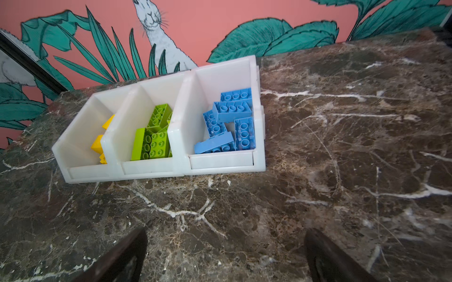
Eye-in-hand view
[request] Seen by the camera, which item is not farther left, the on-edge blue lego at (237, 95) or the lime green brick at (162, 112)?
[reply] The on-edge blue lego.
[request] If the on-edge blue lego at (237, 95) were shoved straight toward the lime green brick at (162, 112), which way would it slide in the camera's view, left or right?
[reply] Left.
